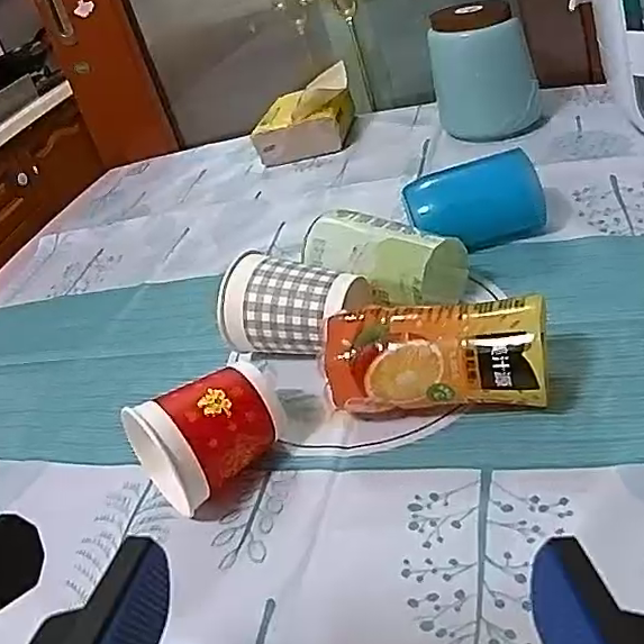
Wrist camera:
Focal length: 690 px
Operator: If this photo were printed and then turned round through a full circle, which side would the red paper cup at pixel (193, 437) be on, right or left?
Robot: left
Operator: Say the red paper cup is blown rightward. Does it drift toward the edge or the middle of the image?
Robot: the middle
